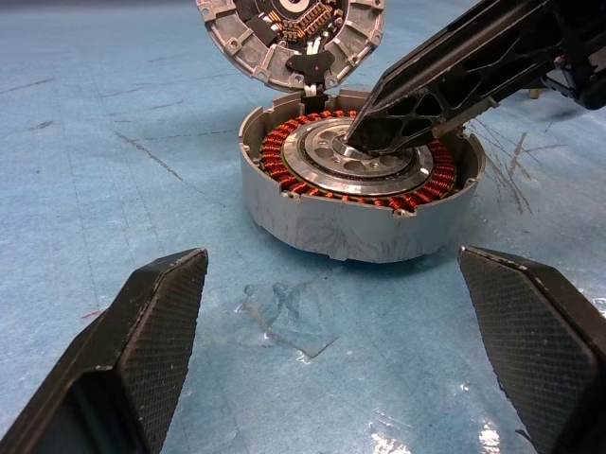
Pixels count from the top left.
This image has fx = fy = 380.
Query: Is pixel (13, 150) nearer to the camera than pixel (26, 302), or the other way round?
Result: Pixel (26, 302)
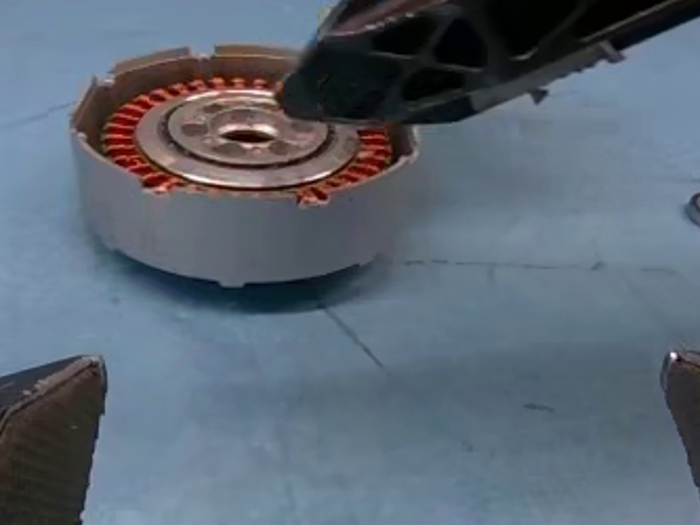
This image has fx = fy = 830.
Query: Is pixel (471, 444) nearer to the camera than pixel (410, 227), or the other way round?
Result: Pixel (471, 444)
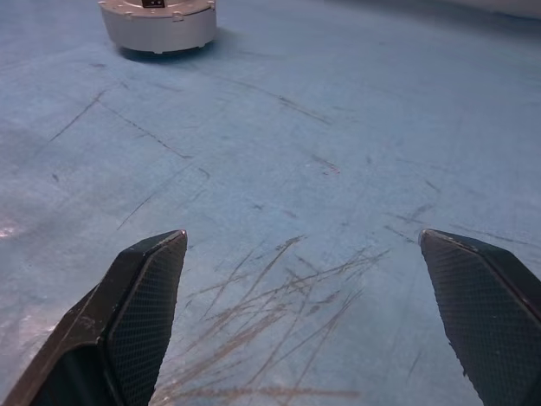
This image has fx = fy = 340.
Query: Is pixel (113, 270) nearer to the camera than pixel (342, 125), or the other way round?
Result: Pixel (113, 270)
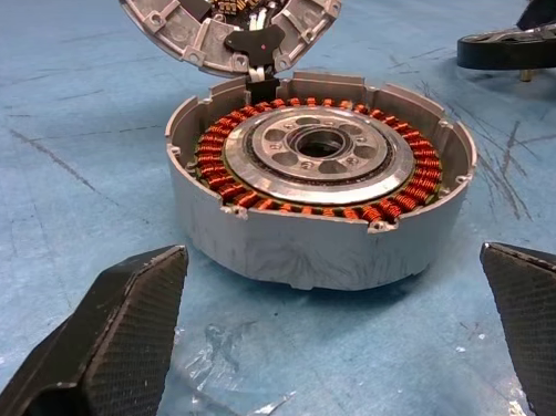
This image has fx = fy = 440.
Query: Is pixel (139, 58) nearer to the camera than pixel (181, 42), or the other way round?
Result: Pixel (181, 42)
